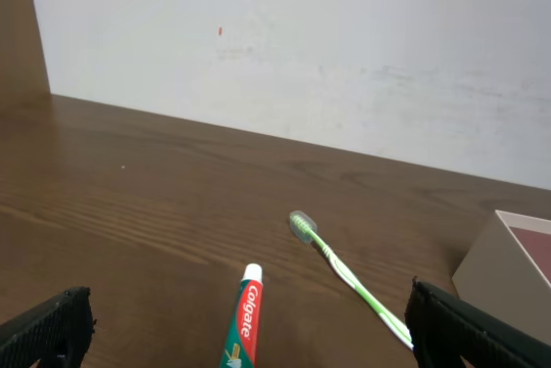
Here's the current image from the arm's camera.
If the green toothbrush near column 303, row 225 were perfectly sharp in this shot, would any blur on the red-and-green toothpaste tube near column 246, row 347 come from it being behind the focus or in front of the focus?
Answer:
In front of the focus
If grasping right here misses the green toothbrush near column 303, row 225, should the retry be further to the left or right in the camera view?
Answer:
Right
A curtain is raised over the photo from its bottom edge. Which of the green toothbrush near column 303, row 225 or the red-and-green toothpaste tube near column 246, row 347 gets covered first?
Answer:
The red-and-green toothpaste tube
